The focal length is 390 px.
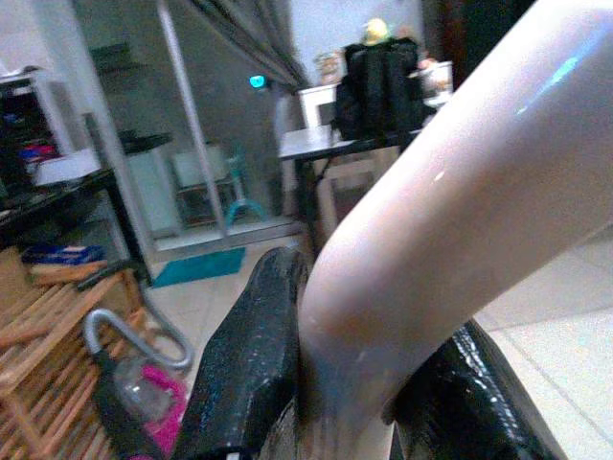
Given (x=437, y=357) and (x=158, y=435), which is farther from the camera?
(x=158, y=435)

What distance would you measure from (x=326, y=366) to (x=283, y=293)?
0.01 metres

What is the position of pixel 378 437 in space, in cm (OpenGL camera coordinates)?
(1.4, -4.1, -7.6)

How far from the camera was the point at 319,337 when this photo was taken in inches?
2.46

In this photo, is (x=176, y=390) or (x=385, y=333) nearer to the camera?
(x=385, y=333)

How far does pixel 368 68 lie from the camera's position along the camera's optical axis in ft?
3.48

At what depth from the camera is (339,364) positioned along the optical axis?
63mm

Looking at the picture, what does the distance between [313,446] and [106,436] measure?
1197 mm

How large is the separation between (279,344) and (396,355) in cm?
1.9

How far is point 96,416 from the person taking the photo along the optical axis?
41.60 inches

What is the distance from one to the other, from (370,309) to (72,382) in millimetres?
1266

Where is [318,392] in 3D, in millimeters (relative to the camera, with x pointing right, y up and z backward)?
(2, -28, -66)

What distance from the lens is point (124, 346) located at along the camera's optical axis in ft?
3.97

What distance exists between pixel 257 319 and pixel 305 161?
1199mm

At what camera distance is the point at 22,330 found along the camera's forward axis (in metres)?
0.99

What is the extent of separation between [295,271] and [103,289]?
4.135 ft

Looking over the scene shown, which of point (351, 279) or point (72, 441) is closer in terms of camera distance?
point (351, 279)

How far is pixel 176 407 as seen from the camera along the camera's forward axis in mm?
1046

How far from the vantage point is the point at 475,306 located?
0.06 m

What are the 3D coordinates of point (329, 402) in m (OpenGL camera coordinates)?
(0.004, -0.030, -0.067)

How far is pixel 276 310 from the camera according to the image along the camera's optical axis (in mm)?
62
